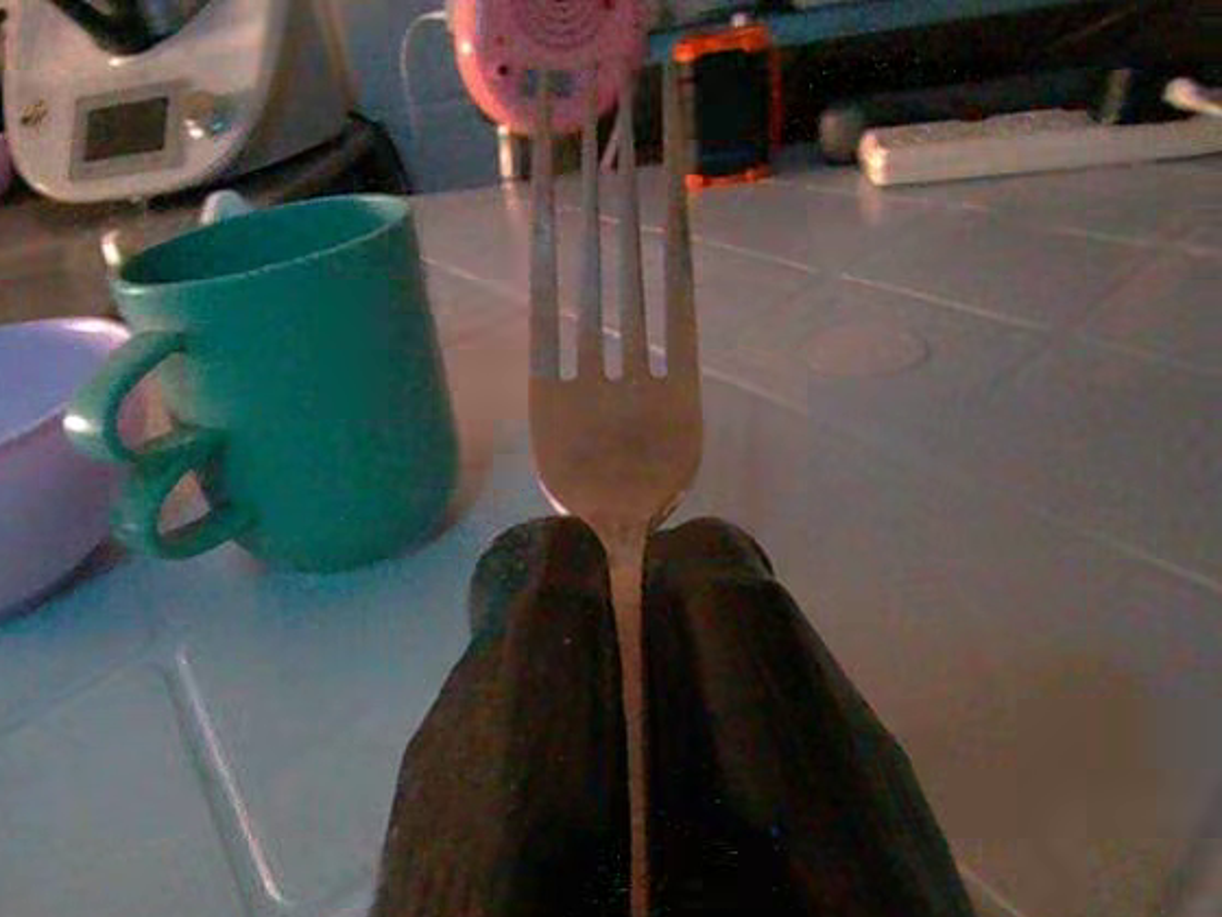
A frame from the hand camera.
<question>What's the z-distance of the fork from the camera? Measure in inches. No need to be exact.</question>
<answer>5</answer>
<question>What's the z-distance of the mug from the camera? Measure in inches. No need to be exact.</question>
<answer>8</answer>
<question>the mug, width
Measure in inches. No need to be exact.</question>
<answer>4</answer>
